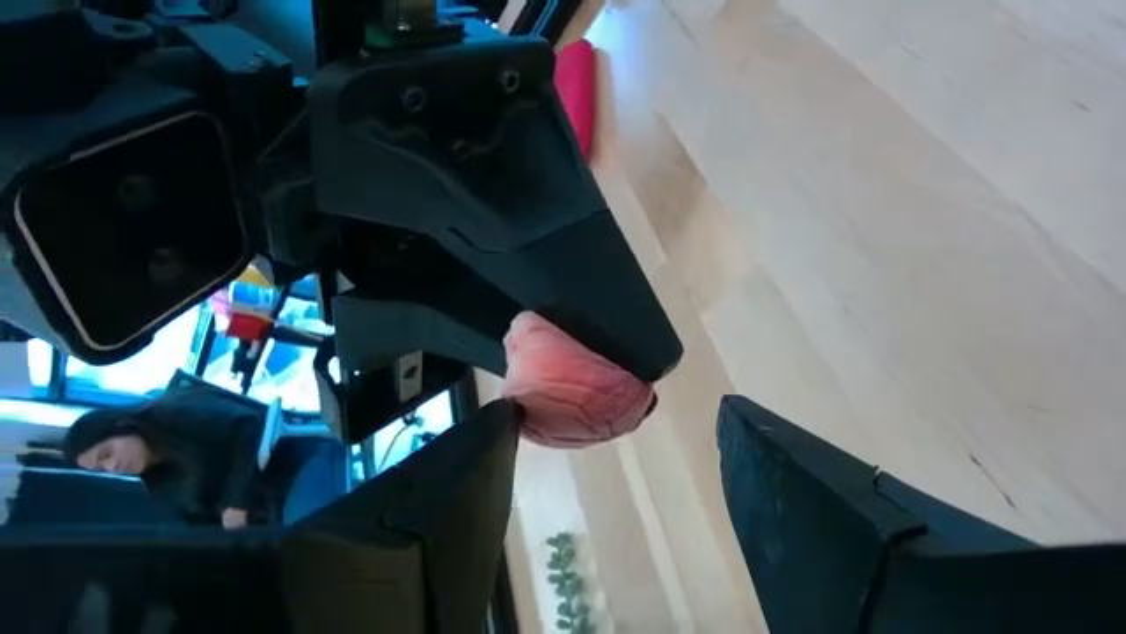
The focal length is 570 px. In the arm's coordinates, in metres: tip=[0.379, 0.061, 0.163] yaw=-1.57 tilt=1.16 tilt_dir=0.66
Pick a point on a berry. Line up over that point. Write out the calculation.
Berry: pixel (572, 391)
Going straight down, the gripper lands at: (620, 422)
Offset right in the picture: about -0.004 m
Offset up in the picture: about 0.006 m
Picture right, in the arm's axes = (cos(yaw), sin(yaw)) = (cos(-1.57), sin(-1.57)) = (0.001, -1.000)
Picture up, in the arm's axes = (-sin(yaw), cos(yaw)) = (1.000, 0.001)
Move = offset right * picture right + offset up * picture up = -0.004 * (0.001, -1.000) + 0.006 * (1.000, 0.001) = (0.006, 0.004) m
New position = tip + move = (0.379, 0.061) + (0.006, 0.004) = (0.385, 0.065) m
Distance to move = sqrt(0.006^2 + 0.004^2) = 0.007 m
Lined up before the move (within 0.02 m)? 0.007 < 0.02, so yes
